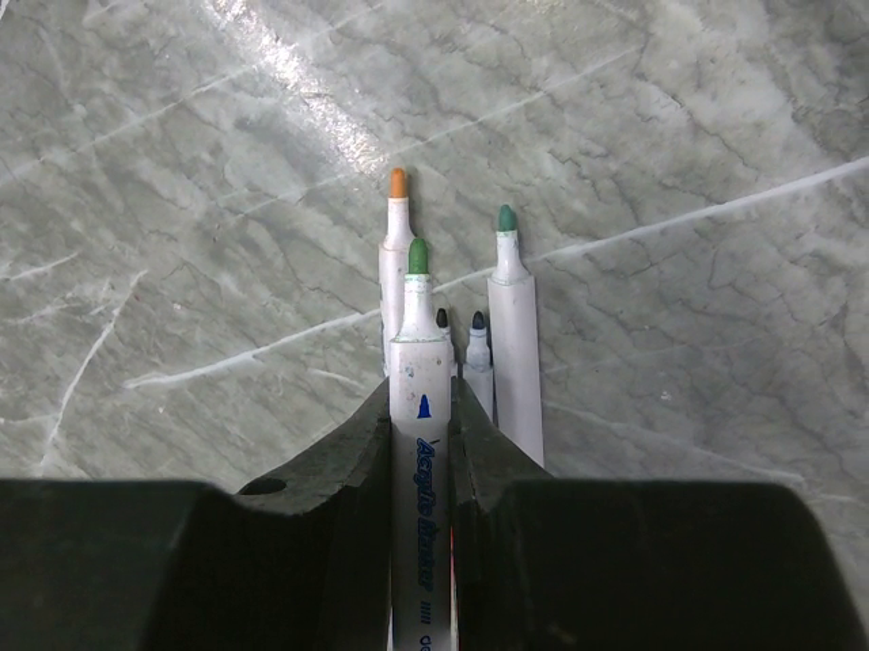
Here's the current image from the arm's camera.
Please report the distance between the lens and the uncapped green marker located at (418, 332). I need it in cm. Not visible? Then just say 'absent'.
11.2 centimetres
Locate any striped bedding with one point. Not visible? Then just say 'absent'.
absent
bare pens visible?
yes
